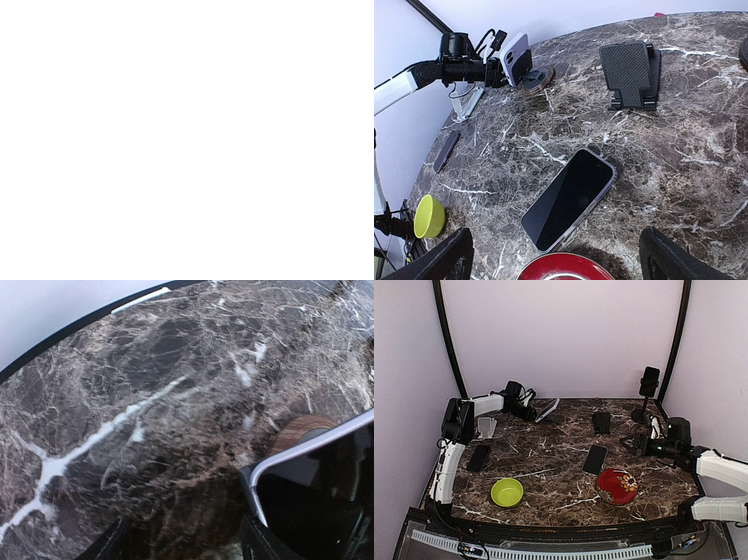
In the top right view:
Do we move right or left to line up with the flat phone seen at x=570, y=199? Right, judging by the image.
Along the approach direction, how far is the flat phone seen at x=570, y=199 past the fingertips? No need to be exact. 13 cm from the fingertips.
